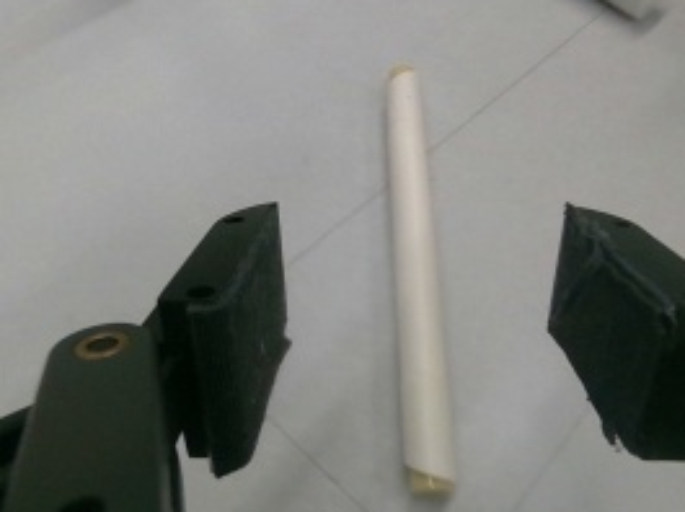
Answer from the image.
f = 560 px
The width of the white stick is 1.2 centimetres.
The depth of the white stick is 16.3 centimetres.
